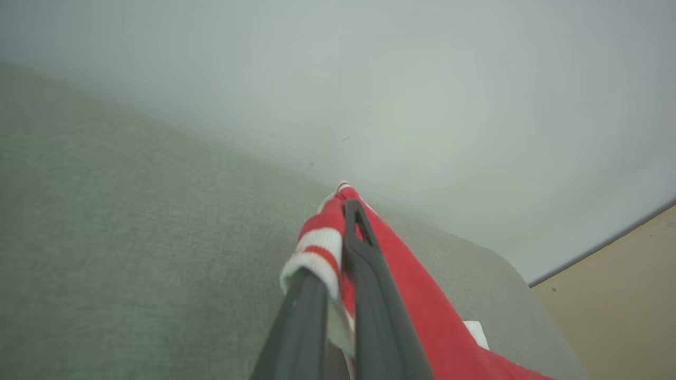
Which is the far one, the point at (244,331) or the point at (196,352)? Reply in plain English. The point at (244,331) is more distant.
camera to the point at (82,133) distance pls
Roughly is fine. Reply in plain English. It's roughly 149 mm from the lens.
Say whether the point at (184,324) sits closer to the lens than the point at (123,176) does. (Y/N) Y
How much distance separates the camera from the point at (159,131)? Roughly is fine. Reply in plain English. Roughly 194 mm from the viewpoint.
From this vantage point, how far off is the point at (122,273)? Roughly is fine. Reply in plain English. It's roughly 120 mm from the lens.
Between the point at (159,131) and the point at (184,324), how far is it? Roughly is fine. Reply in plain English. About 148 mm.
